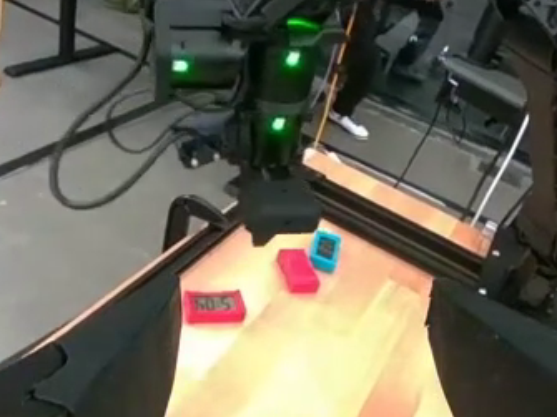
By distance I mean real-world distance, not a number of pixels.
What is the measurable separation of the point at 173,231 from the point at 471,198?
2.388 meters

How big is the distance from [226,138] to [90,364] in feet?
1.271

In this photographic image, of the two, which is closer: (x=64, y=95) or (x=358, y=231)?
(x=358, y=231)

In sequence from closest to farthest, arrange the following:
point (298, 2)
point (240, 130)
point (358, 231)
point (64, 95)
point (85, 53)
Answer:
point (298, 2) < point (240, 130) < point (358, 231) < point (64, 95) < point (85, 53)

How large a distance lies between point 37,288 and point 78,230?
1.003 ft

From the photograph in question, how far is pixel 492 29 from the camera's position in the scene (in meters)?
1.089

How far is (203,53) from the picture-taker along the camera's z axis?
0.385m

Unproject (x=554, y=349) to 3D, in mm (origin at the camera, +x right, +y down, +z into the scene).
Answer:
(38, 19, 76)

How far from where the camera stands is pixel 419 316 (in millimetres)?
660

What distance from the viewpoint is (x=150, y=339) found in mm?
83

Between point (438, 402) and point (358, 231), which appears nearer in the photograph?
point (438, 402)

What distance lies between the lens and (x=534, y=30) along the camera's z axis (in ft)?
1.573

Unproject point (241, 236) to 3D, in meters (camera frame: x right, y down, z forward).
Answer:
(-0.048, 0.036, 0.697)

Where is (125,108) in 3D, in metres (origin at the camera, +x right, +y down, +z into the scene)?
(-0.771, -0.501, 2.666)

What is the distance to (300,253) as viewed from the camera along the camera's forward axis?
67.9cm

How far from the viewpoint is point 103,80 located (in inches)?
112.58

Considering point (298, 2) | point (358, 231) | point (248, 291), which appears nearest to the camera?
point (298, 2)

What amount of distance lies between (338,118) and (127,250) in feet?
5.456

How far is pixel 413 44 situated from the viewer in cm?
379.7

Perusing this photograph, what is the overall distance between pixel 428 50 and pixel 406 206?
10.564 feet

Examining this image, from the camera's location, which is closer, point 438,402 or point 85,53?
point 438,402

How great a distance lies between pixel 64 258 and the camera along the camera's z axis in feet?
5.748

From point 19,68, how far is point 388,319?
264.9 centimetres
